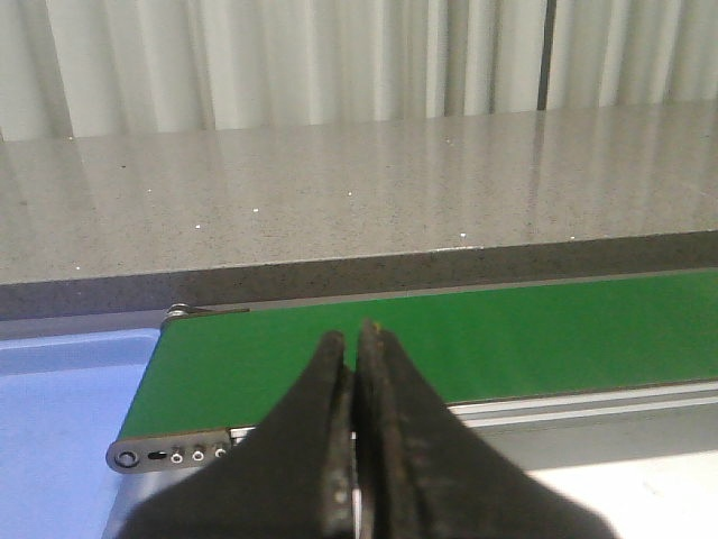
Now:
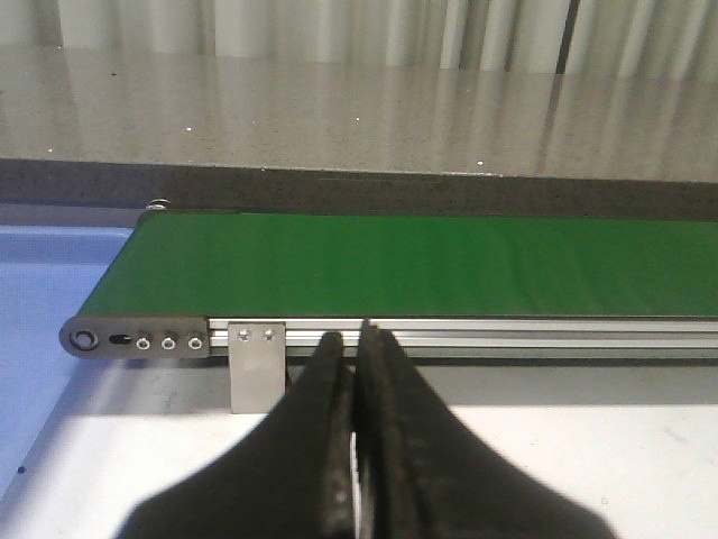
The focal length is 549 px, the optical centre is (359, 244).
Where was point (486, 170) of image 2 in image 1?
[468, 243]
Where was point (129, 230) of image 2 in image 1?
[155, 332]
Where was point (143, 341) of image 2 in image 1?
[176, 456]
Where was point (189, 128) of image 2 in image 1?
[198, 225]
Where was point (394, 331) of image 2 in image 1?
hidden
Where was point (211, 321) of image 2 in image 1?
[232, 431]
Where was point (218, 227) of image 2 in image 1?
[231, 329]
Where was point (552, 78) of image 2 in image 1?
[534, 116]
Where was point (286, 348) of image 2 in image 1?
hidden
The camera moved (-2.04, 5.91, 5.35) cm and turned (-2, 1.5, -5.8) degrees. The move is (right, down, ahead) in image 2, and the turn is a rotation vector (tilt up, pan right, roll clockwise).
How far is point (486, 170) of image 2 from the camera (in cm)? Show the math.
Same point in image 1: (468, 243)
Lens distortion: small
Corrected for the turn = (468, 243) rotated by (2, -1.5, 5.8) degrees = (454, 234)
Disparity in y = 234 - 170 = 64 px
Pixels from centre = 234 - 244 = -10 px
Depth = (focal length * move down - pixels from centre * move ahead) / disparity = (549 * 5.91 - (-10) * 5.35) / 64 = (3244.59 - (-53.5)) / 64 = 3298.09 / 64 = 51.5 cm
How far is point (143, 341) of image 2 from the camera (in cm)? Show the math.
Same point in image 1: (176, 456)
Lens distortion: small
Corrected for the turn = (176, 456) rotated by (2, -1.5, 5.8) degrees = (143, 416)
Disparity in y = 416 - 341 = 75 px
Pixels from centre = 416 - 244 = 172 px
Depth = (focal length * move down - pixels from centre * move ahead) / disparity = (549 * 5.91 - 172 * 5.35) / 75 = (3244.59 - 920.2) / 75 = 2324.39 / 75 = 31.0 cm
